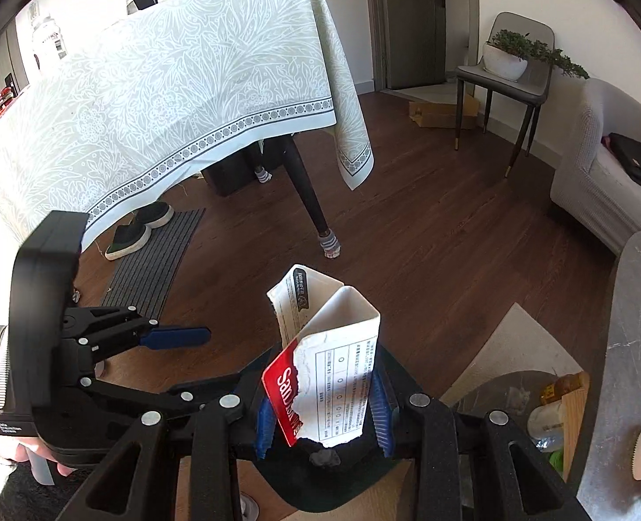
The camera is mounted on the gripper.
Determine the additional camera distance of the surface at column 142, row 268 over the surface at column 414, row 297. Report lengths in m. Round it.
0.22 meters
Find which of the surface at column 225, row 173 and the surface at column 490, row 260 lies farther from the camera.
the surface at column 225, row 173
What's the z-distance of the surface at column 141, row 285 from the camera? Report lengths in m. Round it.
0.85 meters
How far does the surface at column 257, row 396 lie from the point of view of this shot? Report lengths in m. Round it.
0.08 meters
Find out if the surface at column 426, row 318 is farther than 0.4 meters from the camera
yes
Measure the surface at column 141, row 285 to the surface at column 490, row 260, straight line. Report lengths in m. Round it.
1.21 meters
